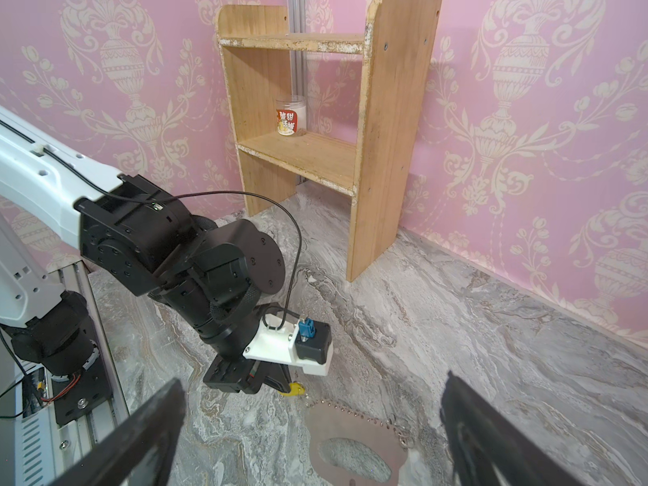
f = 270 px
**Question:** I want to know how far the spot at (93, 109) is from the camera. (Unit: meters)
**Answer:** 0.572

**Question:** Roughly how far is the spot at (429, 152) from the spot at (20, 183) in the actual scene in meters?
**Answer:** 0.708

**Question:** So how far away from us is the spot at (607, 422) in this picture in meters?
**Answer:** 0.425

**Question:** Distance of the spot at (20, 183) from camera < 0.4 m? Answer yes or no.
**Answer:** Yes.

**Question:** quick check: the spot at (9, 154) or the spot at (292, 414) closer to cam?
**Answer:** spot at (9, 154)

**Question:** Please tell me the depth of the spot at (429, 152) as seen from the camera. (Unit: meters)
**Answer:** 0.678

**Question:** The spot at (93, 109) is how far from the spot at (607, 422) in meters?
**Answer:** 1.070

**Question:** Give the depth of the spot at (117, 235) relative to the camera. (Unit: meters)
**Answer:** 0.209

